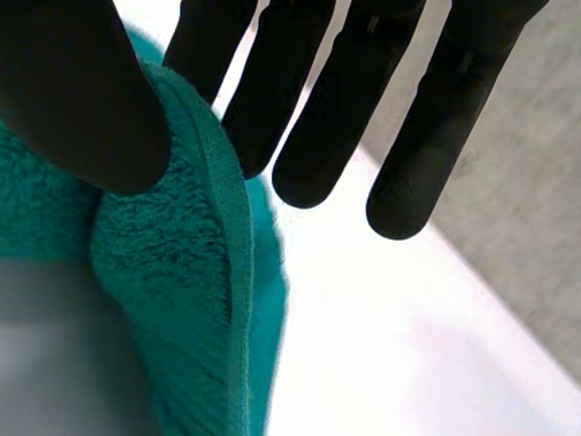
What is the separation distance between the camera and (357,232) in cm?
48.3

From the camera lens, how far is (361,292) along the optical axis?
0.406 metres

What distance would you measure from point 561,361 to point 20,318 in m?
0.630

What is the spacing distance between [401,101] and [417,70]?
0.041 meters

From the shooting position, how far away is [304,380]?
0.289 metres

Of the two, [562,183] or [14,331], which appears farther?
[562,183]

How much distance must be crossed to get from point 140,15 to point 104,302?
1.184 ft

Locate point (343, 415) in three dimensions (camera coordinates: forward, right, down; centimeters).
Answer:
(29.2, 2.8, 10.7)

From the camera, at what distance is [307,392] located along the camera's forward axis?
0.284m

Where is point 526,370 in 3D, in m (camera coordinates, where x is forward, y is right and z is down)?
(0.550, 0.233, 0.152)

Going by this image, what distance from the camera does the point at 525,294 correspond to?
0.656 meters

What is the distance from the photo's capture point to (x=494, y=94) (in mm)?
640

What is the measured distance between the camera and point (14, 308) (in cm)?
19.3

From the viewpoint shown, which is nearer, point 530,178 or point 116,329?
point 116,329

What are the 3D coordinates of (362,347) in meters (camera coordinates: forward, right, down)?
(0.353, 0.046, 0.085)

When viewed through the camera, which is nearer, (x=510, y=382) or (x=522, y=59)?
(x=510, y=382)

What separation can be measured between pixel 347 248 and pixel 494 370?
17.7 cm

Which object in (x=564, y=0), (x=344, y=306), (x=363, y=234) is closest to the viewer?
(x=344, y=306)

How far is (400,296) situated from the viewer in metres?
0.453

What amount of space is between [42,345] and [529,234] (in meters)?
0.585

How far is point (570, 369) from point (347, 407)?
17.99 inches

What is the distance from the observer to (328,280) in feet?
1.259

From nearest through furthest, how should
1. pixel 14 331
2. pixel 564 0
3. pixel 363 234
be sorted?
pixel 14 331
pixel 363 234
pixel 564 0
